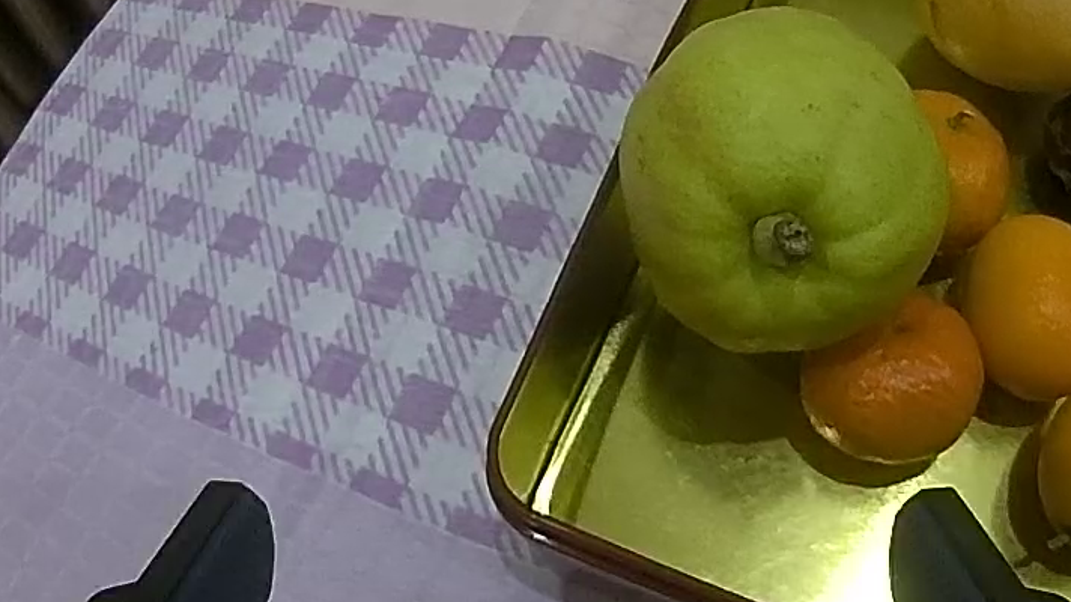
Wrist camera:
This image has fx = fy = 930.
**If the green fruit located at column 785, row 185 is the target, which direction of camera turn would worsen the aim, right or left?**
left

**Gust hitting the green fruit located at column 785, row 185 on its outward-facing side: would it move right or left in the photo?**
left

